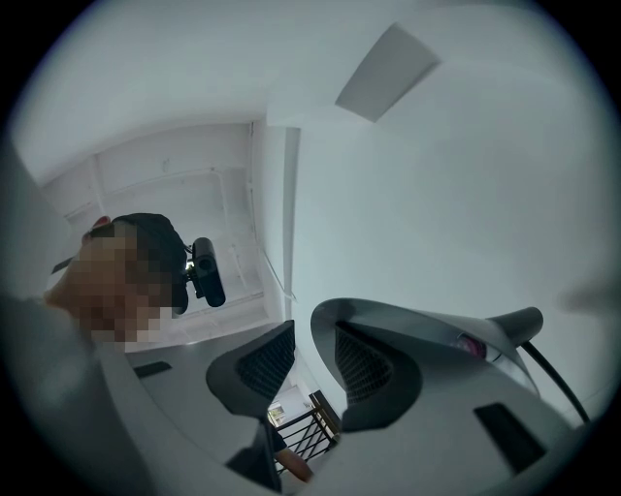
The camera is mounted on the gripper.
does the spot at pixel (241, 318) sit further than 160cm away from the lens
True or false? true
